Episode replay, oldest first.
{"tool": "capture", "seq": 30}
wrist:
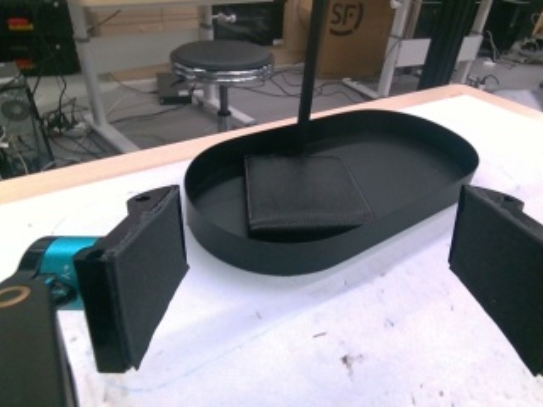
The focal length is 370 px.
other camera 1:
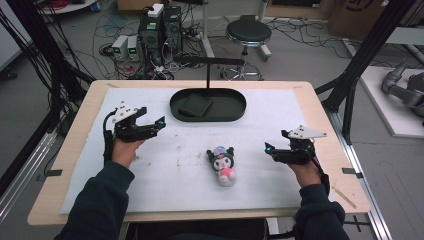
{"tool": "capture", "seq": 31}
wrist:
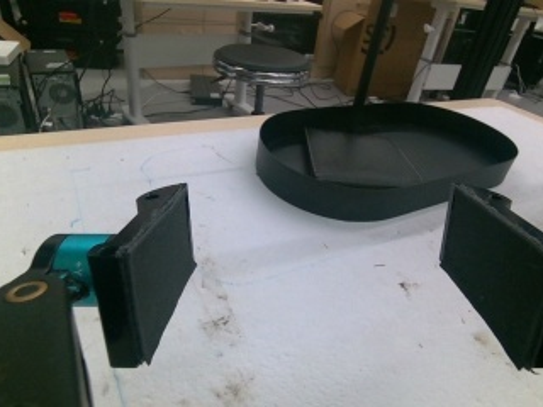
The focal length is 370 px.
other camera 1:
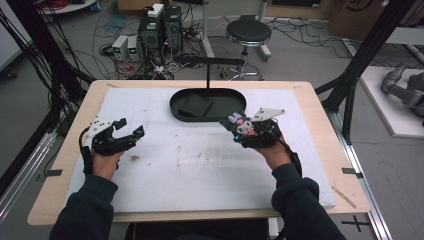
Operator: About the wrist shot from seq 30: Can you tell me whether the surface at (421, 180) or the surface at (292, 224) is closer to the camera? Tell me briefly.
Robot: The nearer one is the surface at (292, 224).
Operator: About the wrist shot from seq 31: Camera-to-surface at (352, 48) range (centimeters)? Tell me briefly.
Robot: Depth: 257.0 cm.
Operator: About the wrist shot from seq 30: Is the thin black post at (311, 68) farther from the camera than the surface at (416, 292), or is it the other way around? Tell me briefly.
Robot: Looks like the thin black post at (311, 68).
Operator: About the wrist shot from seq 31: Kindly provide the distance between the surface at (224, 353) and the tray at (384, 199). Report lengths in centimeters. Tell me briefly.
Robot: roughly 16.5 cm
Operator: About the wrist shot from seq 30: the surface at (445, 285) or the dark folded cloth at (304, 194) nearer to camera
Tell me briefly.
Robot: The surface at (445, 285), by the look of it.
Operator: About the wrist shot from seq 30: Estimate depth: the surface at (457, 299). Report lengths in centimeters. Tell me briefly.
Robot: The depth is 24.5 cm.
